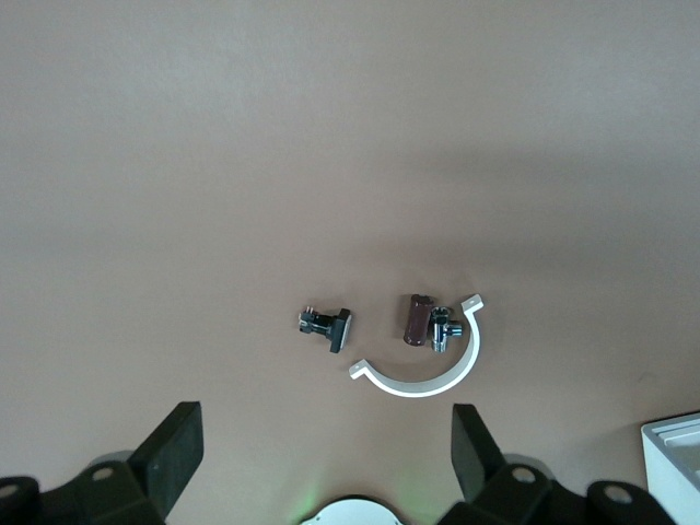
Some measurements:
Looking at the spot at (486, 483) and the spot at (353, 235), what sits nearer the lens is the spot at (486, 483).
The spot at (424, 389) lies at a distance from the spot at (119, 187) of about 47cm.
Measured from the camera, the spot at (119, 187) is 51cm away.
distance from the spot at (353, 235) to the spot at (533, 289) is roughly 24cm
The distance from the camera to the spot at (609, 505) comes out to 9cm.
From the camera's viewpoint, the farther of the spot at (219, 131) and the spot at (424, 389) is the spot at (424, 389).
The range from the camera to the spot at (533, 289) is 54cm.
